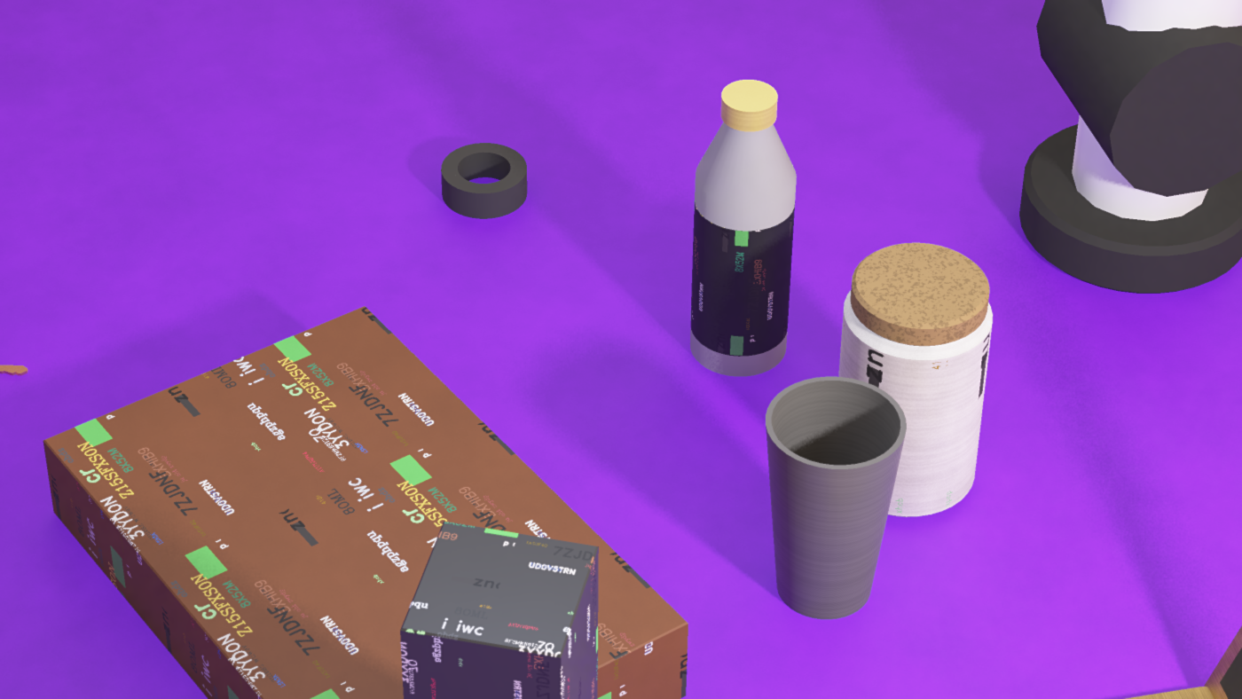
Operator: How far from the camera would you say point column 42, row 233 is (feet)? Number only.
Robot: 5.9
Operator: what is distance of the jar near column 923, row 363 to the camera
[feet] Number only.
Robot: 5.0
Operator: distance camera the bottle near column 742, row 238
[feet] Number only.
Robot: 5.4
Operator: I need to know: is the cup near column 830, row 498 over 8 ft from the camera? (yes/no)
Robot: No.
